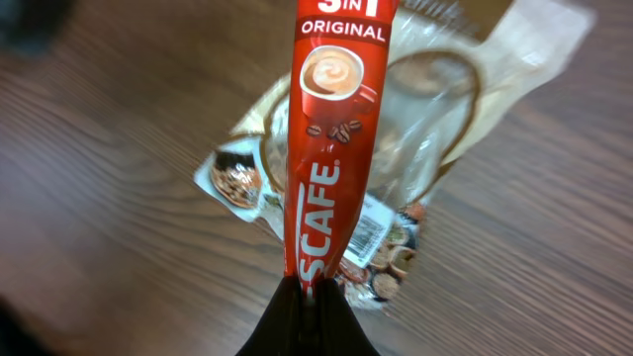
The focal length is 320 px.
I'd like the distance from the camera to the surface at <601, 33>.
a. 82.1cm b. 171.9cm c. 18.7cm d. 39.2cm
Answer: c.
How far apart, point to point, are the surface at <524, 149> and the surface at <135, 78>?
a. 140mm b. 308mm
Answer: b.
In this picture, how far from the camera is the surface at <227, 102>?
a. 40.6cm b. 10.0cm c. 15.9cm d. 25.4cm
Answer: d.
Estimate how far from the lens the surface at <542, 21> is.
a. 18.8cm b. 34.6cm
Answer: a.
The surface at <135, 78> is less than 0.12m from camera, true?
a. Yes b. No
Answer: b.
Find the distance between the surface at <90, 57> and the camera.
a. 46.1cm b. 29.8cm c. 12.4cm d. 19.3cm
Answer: b.
